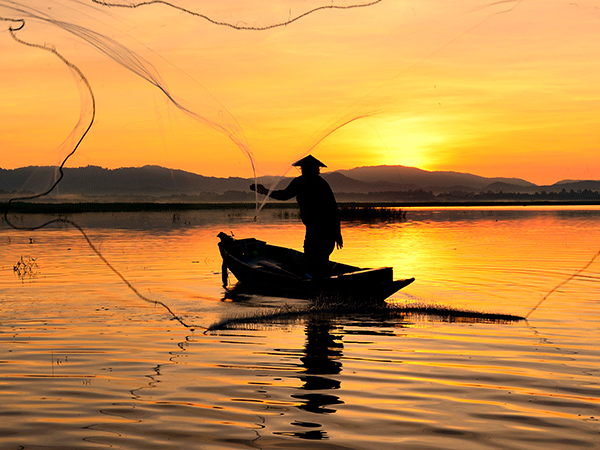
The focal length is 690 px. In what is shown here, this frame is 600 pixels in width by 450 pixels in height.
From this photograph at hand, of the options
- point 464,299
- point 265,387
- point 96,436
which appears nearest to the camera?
point 96,436

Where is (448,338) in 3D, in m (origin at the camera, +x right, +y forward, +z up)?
(2.53, 11.74, -1.94)

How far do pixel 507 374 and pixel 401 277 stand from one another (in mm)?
13205

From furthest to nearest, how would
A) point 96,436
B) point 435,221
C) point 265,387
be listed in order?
point 435,221 → point 265,387 → point 96,436

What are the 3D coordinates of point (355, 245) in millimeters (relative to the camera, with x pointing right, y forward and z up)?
(2903, 36038, -1073)

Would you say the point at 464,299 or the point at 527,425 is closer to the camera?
the point at 527,425

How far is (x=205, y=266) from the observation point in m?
25.3

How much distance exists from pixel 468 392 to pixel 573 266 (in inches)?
727

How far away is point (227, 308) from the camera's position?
1573cm

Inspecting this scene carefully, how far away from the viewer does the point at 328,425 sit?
6.92m

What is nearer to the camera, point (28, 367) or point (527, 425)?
point (527, 425)

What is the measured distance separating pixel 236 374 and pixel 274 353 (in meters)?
1.47

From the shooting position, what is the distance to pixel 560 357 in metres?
10.1

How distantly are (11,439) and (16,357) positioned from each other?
3.91m

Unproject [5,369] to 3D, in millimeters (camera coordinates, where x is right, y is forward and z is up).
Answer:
(-3999, 9402, -1963)

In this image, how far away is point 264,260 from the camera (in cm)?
2114

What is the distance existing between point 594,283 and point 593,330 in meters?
8.05

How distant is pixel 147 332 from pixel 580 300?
34.0 ft

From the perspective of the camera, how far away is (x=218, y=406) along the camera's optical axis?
24.9ft

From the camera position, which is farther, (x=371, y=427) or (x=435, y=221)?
(x=435, y=221)

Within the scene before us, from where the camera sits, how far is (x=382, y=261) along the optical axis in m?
27.3

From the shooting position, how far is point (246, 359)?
1007cm

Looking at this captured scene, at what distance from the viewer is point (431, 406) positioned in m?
7.59
